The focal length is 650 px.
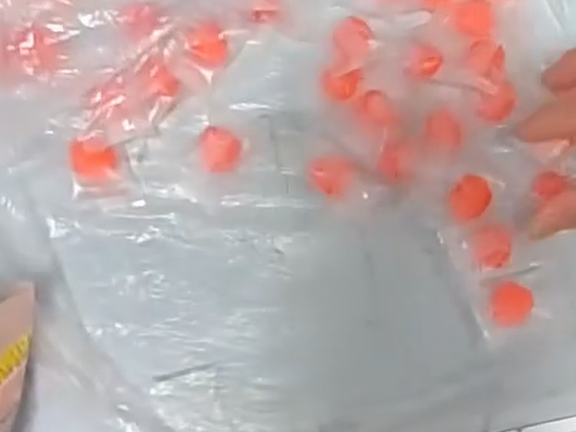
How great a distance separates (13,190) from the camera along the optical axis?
34.0 cm

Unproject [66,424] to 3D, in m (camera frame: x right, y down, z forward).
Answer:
(-0.107, 0.102, 0.328)

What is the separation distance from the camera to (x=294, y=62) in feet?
1.175

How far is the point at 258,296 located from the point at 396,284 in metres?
0.070

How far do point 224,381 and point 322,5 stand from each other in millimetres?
204

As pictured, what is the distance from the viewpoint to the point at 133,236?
0.344 m

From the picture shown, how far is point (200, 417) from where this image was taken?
32.2cm

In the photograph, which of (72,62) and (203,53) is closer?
(72,62)

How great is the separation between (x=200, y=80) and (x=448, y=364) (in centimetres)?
19.0

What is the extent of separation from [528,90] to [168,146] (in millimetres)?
188

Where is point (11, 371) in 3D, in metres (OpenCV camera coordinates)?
(-0.124, 0.072, 0.313)

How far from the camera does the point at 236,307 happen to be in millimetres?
333

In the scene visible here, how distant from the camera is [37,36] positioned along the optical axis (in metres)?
0.295

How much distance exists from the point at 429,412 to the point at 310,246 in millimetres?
104

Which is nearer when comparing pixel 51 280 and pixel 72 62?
pixel 72 62

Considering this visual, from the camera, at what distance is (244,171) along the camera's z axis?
34.3 centimetres

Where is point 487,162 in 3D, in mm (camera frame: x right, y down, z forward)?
(104, -28, 335)

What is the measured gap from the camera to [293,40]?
0.362m

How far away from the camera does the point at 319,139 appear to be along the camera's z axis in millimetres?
348

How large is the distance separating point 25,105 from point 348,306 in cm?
17.3

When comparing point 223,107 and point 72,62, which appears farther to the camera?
point 223,107
